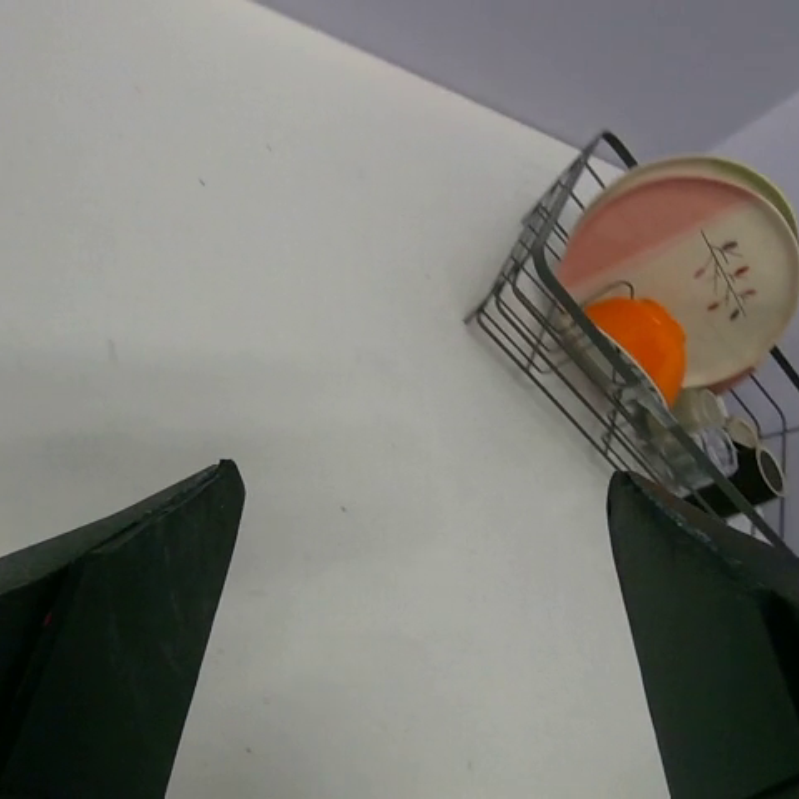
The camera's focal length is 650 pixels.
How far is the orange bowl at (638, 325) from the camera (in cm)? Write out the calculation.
Physical span ~ 8.5 cm
Edge pixels: (613, 298), (683, 374)
Span in pixels = sqrt((683 - 613)**2 + (374 - 298)**2) = 103 px
Distance from the camera = focal length * physical span / span in pixels = 650 * 8.5 / 103 = 53.6 cm
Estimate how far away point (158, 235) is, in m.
0.393
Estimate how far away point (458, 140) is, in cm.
64.3
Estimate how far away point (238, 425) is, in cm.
38.5
